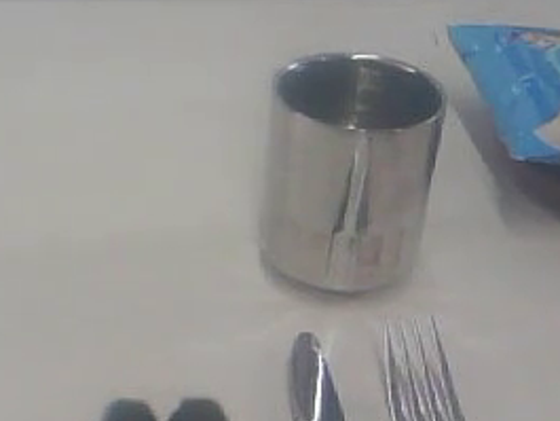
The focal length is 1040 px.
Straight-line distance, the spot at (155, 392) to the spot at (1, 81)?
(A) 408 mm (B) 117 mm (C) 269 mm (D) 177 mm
C
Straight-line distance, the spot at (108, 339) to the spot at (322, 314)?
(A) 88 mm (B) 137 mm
A
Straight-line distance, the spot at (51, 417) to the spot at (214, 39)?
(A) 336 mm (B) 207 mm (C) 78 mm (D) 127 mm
A
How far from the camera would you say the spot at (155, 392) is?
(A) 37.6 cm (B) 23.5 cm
A
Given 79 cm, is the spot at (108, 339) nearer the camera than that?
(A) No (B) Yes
B
